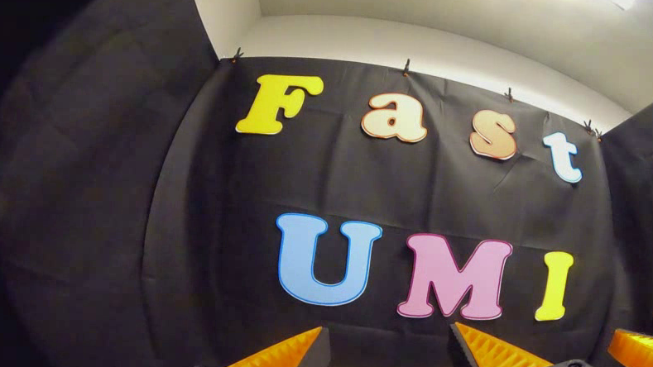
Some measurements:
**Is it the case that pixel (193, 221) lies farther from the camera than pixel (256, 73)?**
no

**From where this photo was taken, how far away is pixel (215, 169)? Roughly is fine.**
0.94m

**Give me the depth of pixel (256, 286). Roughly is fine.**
0.79m

